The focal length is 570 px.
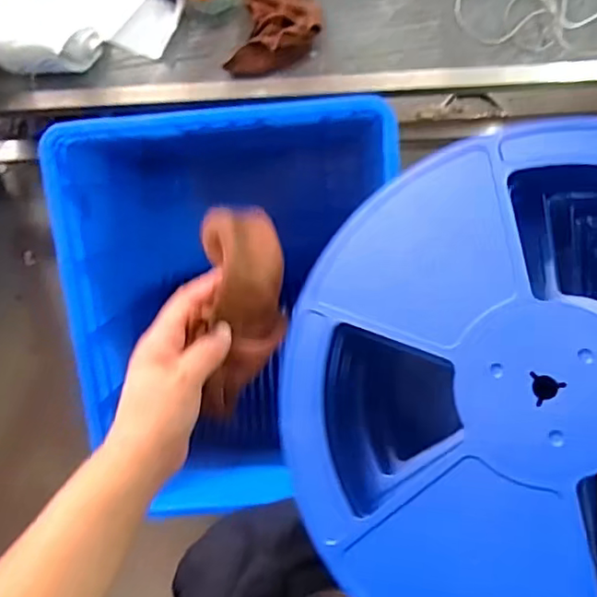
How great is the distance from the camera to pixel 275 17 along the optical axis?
2.596 ft

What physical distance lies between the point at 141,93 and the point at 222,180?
337mm

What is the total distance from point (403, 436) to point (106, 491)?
221mm

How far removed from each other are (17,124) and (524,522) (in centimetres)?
130.0

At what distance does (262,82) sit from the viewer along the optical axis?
0.85 metres

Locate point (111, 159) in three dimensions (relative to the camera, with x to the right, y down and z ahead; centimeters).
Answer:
(-30.3, -22.6, 94.2)

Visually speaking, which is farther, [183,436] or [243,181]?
[243,181]

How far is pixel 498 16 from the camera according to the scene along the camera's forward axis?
2.683ft

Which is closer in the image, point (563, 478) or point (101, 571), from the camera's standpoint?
point (563, 478)

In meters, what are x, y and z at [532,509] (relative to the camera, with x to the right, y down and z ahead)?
(0.125, 0.113, 0.303)

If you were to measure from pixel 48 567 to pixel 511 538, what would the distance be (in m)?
0.26

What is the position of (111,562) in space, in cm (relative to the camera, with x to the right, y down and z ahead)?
(-11.7, 16.6, 36.3)

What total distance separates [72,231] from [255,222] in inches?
17.52

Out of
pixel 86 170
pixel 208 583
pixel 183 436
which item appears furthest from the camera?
pixel 86 170

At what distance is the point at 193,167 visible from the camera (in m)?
1.20

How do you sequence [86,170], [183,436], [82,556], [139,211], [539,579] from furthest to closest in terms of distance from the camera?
[139,211], [86,170], [183,436], [82,556], [539,579]

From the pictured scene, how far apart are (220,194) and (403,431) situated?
847 mm

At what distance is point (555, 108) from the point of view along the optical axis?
3.996 feet

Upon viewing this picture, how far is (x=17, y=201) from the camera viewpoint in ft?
4.31

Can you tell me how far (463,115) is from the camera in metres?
1.25

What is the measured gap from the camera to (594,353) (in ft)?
1.01

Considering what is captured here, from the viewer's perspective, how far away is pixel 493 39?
82.0cm

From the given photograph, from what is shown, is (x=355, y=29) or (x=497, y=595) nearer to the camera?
(x=497, y=595)
